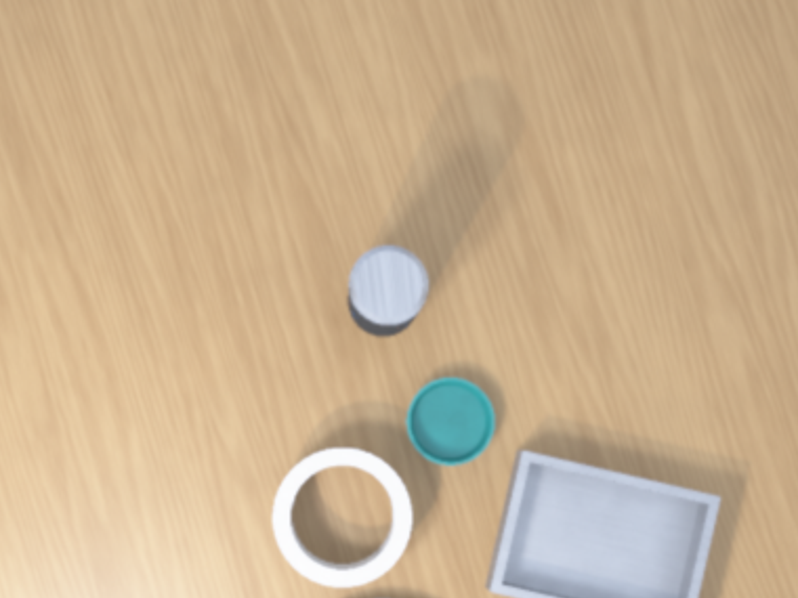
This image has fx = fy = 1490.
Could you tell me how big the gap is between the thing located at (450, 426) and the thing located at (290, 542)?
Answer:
24 millimetres
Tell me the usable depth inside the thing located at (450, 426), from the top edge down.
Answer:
15 millimetres
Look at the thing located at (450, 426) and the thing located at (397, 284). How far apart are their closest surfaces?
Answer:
44 millimetres
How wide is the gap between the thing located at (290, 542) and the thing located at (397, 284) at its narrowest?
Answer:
86 millimetres
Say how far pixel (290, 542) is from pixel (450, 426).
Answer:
151 millimetres
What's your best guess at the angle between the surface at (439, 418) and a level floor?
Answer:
0 deg
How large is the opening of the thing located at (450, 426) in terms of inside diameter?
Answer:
60 millimetres
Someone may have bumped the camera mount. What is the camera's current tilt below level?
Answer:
84 deg
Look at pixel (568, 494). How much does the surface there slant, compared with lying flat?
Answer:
0 deg
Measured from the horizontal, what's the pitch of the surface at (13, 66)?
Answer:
0 deg
